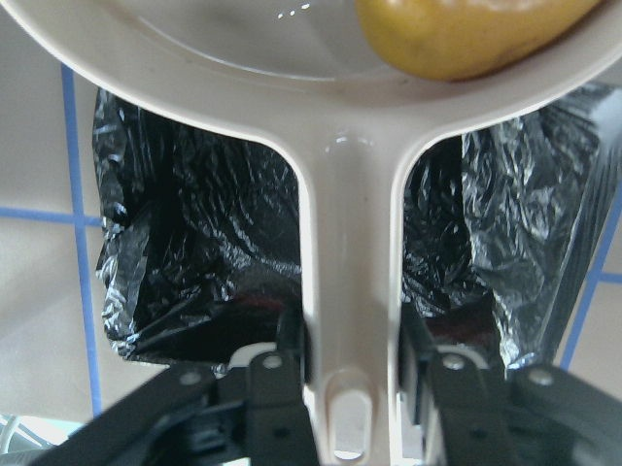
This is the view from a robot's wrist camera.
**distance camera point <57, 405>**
It's about 46.5 centimeters away.

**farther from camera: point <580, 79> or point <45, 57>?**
Probably point <45, 57>.

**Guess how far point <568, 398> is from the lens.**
9.4 centimeters, roughly.

